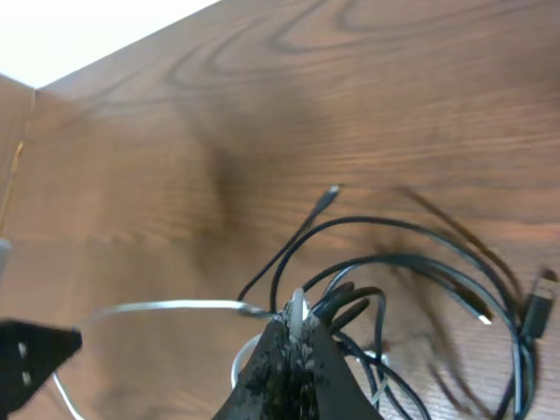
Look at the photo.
- Could you figure out which of pixel x=98, y=323 and pixel x=515, y=225 is farther away?
- pixel x=98, y=323
- Okay, pixel x=266, y=160 versus pixel x=67, y=244: which one's closer to the camera?
- pixel x=266, y=160
- Depth estimate for pixel x=112, y=341, please.
- 54.4 centimetres
- From this vantage point, how far off is pixel x=80, y=105?
- 77.6 centimetres
- Please verify whether the lens is less than 35 centimetres from pixel x=75, y=270. Reply YES or NO.
- NO
- Judging from the image, how far is pixel x=67, y=244 from pixel x=266, y=160?
- 42.6 centimetres
